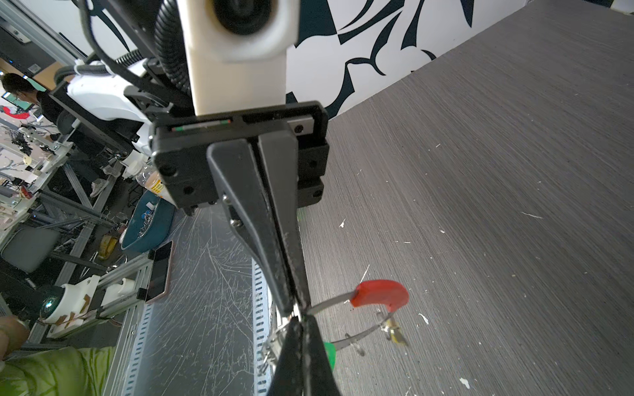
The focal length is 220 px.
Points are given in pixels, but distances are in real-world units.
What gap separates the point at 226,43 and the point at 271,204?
2.40 inches

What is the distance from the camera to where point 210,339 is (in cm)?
47.3

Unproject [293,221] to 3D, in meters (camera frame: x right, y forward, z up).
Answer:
(-0.004, 0.103, -0.009)

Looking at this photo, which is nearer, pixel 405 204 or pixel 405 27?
pixel 405 204

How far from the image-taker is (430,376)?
0.29 meters

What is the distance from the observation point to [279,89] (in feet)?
0.41

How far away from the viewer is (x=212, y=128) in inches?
4.68

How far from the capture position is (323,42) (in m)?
0.57

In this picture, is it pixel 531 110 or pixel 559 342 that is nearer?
pixel 559 342

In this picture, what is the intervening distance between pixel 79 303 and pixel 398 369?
932 millimetres

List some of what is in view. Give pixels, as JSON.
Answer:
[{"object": "keyring", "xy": [331, 301]}]

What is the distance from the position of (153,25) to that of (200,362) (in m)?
0.54

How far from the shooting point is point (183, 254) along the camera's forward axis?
25.86 inches

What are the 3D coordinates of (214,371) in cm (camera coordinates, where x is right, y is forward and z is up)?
(-17.3, 43.7, -31.6)

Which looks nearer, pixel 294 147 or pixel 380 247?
pixel 294 147

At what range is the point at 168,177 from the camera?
11.6 cm

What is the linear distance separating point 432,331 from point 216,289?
0.45 metres

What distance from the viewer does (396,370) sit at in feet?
1.03
